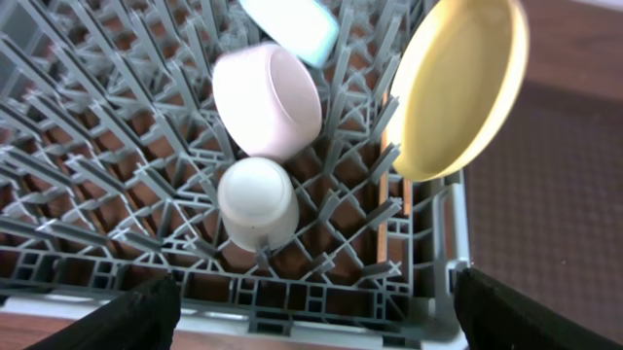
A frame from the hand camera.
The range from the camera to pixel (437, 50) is 34 cm.
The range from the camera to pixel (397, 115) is 37 cm.
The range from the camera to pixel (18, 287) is 29 cm.
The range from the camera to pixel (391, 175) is 37 cm.
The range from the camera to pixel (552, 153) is 42 cm.
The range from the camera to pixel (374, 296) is 32 cm.
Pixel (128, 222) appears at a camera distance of 31 cm.
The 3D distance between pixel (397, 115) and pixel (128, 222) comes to 31 cm.
